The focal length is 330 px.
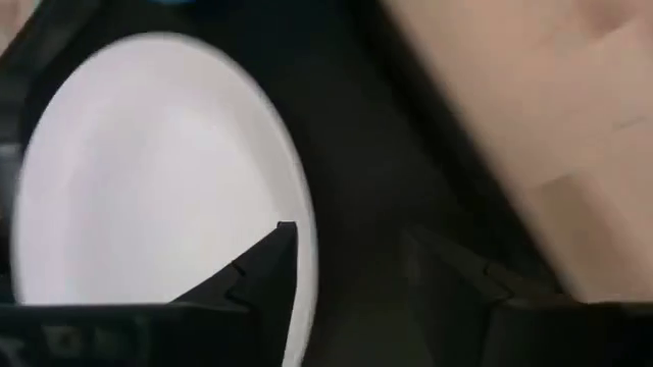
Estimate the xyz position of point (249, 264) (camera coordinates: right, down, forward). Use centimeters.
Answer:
(-1.7, 1.8, 7.3)

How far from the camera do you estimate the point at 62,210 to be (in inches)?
10.49

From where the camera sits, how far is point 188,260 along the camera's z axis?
0.724 feet

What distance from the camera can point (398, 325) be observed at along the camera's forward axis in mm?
166

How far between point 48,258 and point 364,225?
0.869ft

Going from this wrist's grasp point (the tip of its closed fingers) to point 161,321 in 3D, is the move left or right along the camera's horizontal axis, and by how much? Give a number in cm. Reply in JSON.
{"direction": "left", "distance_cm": 2.7}

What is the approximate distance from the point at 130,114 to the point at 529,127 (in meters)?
0.25

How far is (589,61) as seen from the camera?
5.49 inches

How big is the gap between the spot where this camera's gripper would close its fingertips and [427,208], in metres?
0.07

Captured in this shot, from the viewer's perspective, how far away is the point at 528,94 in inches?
5.83

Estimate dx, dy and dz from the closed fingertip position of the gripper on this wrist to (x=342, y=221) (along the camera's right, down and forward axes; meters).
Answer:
(-0.001, 0.003, 0.071)

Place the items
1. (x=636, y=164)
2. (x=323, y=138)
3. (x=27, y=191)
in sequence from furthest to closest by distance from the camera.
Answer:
(x=27, y=191) → (x=323, y=138) → (x=636, y=164)

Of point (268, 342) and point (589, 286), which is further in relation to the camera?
point (589, 286)

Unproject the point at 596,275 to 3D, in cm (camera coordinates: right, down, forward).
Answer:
(11.3, 3.9, 13.6)

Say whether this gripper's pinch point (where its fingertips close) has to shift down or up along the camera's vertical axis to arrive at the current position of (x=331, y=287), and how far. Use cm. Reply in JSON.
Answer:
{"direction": "down", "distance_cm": 4.0}

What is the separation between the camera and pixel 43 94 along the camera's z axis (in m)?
0.29

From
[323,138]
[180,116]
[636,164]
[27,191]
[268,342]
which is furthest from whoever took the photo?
[27,191]

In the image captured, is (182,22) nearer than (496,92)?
No

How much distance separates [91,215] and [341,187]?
212 millimetres

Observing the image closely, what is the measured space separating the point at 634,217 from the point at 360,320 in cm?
12.8

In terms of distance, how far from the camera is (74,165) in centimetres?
26.0

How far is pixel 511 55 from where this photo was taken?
151 mm

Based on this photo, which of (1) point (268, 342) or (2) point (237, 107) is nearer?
(1) point (268, 342)

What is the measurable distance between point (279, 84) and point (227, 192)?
0.07 meters

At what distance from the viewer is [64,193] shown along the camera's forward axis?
0.27 metres

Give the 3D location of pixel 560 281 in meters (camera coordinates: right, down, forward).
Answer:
(0.101, 0.043, 0.141)
